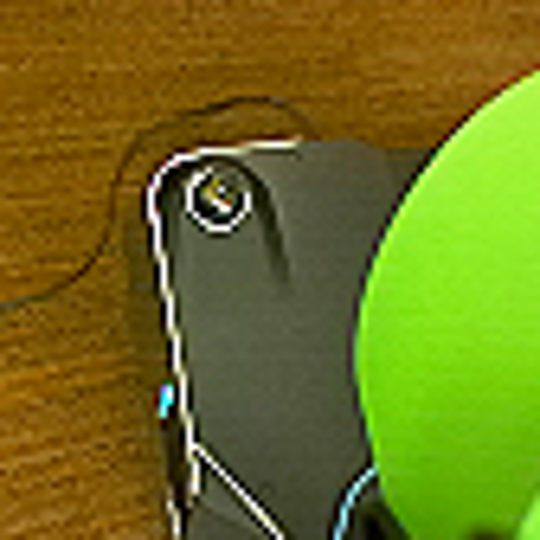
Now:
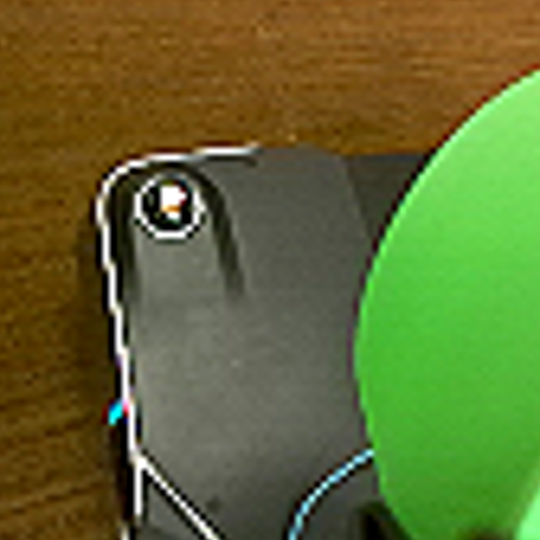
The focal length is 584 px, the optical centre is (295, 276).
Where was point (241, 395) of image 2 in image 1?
[289, 383]
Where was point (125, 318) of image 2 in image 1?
[177, 307]
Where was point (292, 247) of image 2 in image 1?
[336, 240]
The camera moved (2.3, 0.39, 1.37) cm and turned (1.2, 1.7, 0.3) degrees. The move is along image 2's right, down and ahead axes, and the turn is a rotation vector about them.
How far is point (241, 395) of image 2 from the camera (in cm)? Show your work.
Match in image 1: (289, 383)
Lens distortion: small
Without the rotation = (289, 383) rotated by (-1.2, -1.7, -0.3) degrees = (272, 396)
Shift in x = 272 - 241 = 31 px
Pixels from centre = 272 - 295 = -23 px
Depth = (focal length * move right - pixels from centre * move ahead) / shift = (584 * 2.3 - (-23) * 1.37) / 31 = (1343.2 - (-31.51)) / 31 = 1374.71 / 31 = 44.3 cm
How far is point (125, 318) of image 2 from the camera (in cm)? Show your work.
Match in image 1: (177, 307)
Lens distortion: small
Without the rotation = (177, 307) rotated by (-1.2, -1.7, -0.3) degrees = (159, 320)
Shift in x = 159 - 125 = 34 px
Pixels from centre = 159 - 295 = -136 px
Depth = (focal length * move right - pixels from centre * move ahead) / shift = (584 * 2.3 - (-136) * 1.37) / 34 = (1343.2 - (-186.32)) / 34 = 1529.52 / 34 = 45.0 cm
